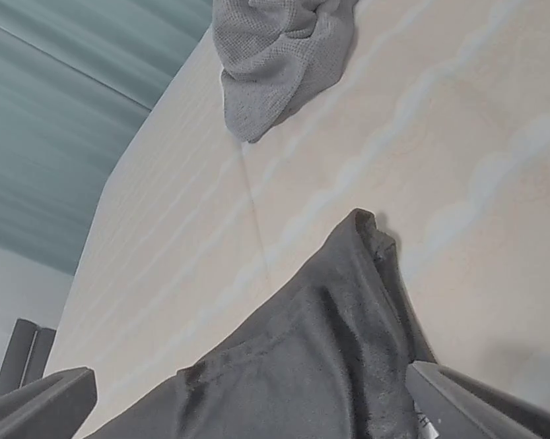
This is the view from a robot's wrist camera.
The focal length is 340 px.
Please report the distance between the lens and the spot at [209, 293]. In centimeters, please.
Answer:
29.2 centimeters
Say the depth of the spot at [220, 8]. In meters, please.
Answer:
0.288 meters
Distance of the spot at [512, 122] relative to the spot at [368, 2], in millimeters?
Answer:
221 millimeters
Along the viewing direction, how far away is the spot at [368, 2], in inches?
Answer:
11.4 inches
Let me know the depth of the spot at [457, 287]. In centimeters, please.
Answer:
13.7 centimeters
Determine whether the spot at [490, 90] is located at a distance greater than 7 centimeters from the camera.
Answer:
Yes
